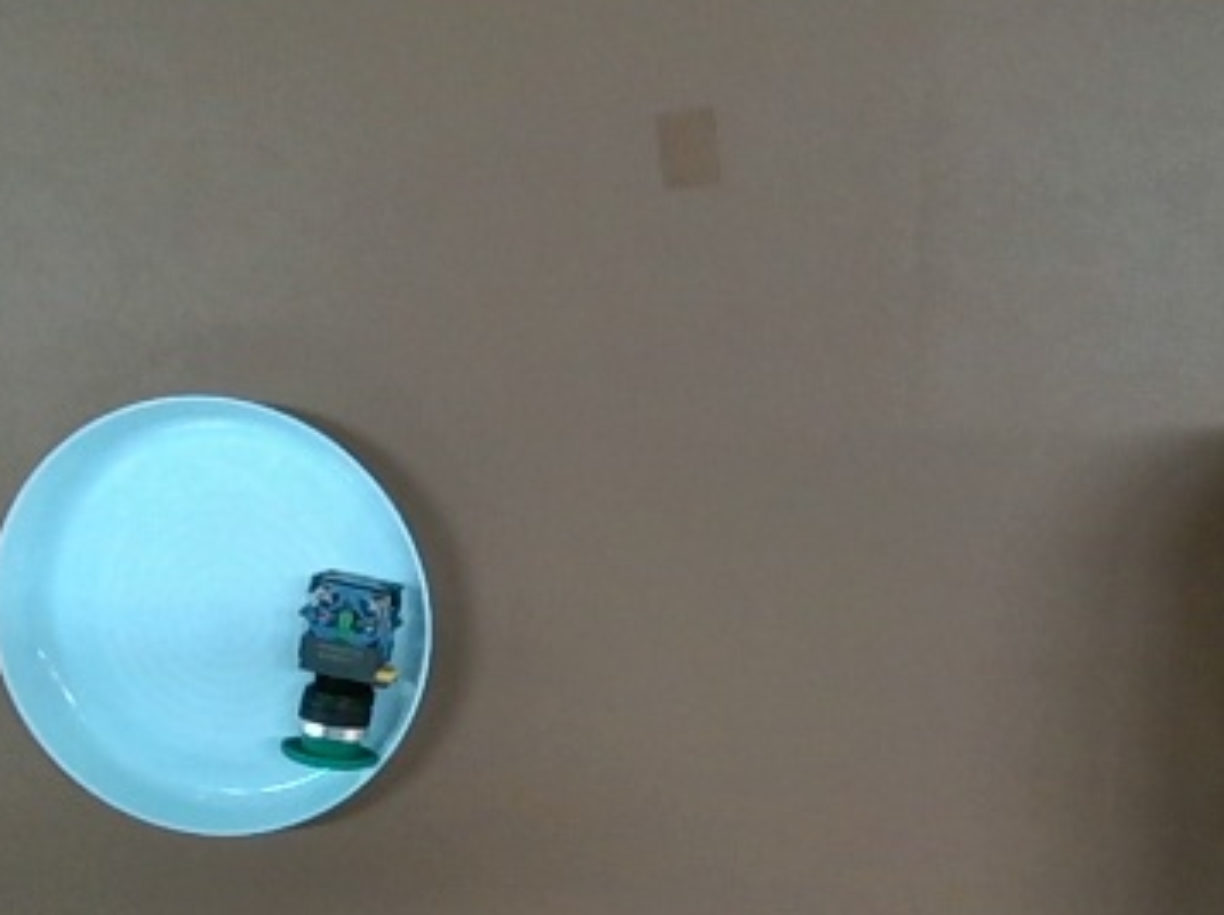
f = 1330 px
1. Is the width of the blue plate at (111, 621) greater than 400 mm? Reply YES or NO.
NO
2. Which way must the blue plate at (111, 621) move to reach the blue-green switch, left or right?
right
